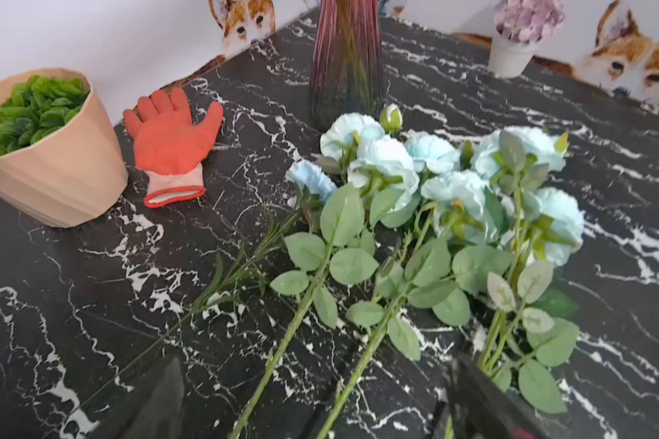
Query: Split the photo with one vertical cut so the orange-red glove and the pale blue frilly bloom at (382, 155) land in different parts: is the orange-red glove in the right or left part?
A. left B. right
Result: A
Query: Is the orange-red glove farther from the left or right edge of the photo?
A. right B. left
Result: A
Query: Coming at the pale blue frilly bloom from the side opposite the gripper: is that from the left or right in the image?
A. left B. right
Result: B
